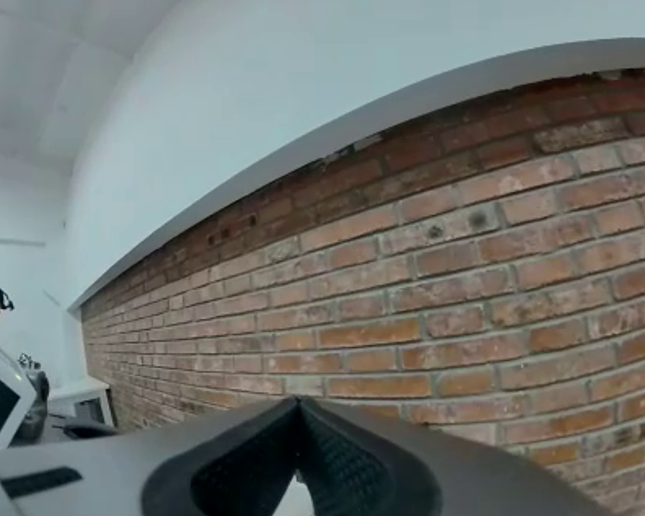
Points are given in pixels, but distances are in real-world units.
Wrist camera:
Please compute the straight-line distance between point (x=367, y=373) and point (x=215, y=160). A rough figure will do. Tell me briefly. Just about 25 inches.
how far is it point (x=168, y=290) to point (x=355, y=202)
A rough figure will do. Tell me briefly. Estimated: 33 inches.
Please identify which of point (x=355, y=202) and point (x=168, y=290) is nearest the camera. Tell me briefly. point (x=355, y=202)
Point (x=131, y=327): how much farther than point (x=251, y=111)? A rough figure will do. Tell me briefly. Looks like 21 inches.
